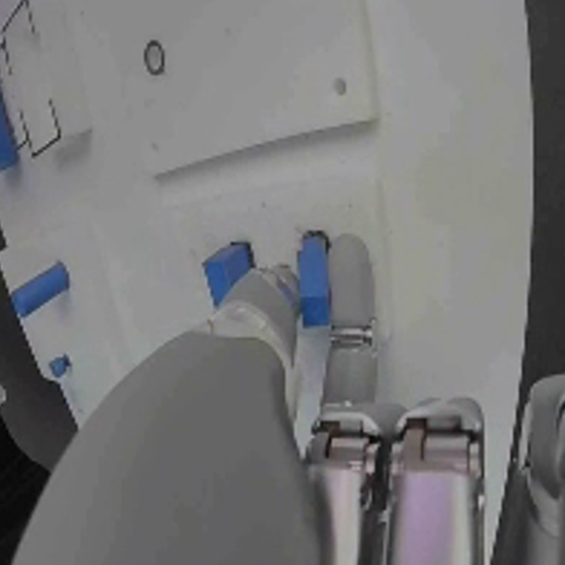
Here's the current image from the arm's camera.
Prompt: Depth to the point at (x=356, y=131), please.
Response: 134 millimetres.

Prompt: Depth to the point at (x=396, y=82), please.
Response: 121 millimetres.

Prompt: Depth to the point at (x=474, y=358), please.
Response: 137 millimetres.

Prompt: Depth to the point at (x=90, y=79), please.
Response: 185 millimetres.

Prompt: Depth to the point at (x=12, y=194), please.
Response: 267 millimetres.

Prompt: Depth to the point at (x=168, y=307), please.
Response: 204 millimetres.

